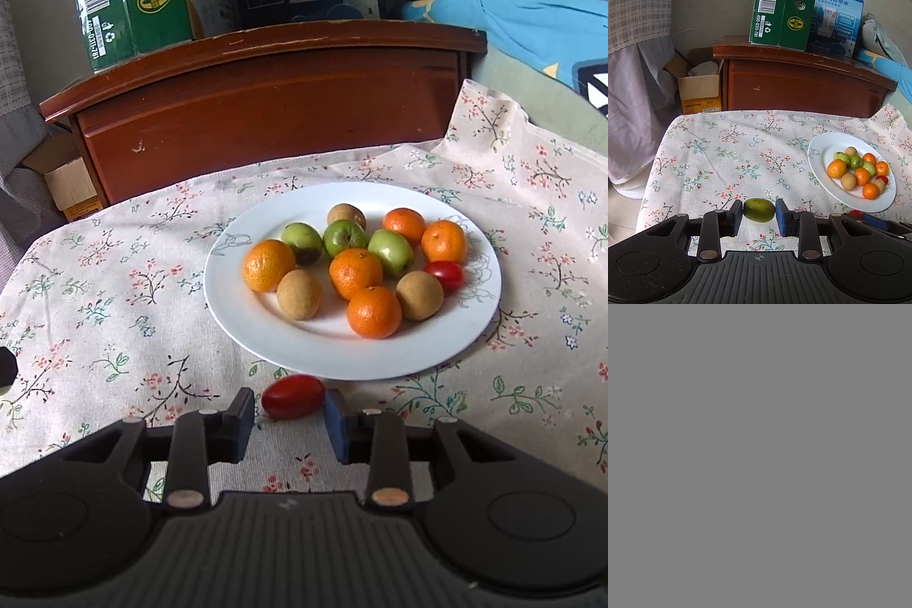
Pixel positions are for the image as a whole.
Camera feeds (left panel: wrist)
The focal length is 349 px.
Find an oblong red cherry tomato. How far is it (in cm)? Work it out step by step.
Location: (293, 396)
Endpoints: (287, 376), (299, 418)
Size in the image = sqrt((299 - 287)**2 + (418 - 376)**2) = 44 px
True size ~ 2.1 cm
Depth = focal length * true size / size in the image = 349 * 2.1 / 44 = 16.7 cm
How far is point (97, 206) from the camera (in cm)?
48.9
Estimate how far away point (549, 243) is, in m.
0.231
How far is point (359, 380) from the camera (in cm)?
17.2
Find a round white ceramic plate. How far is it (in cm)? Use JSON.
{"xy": [315, 356], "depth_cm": 17.8}
